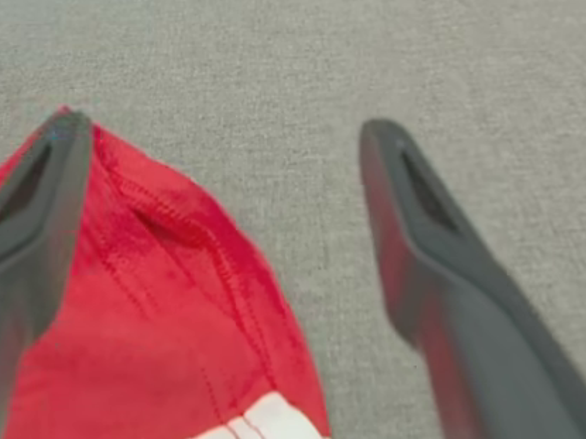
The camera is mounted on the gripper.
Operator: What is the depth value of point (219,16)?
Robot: 33.0 centimetres
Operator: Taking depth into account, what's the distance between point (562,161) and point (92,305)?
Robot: 16.7 centimetres
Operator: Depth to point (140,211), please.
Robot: 22.6 centimetres
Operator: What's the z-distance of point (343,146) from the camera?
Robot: 26.1 centimetres
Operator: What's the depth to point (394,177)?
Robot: 9.5 centimetres
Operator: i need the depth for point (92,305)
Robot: 21.5 centimetres
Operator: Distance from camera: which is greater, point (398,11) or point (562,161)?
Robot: point (398,11)
